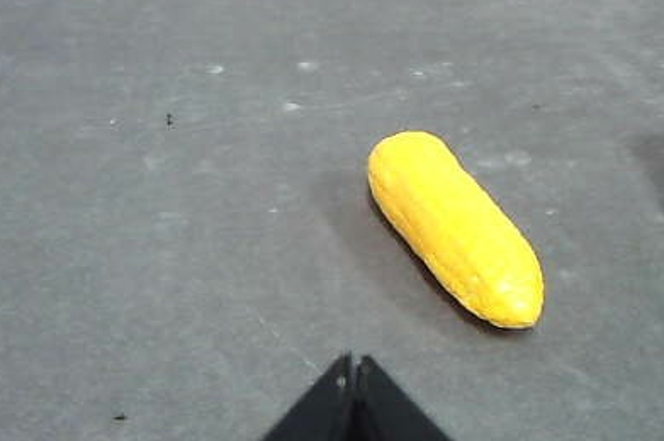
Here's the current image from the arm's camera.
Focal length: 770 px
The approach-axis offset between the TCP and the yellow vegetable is 8.1 inches.
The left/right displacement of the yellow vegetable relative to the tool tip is 1.3 inches right.
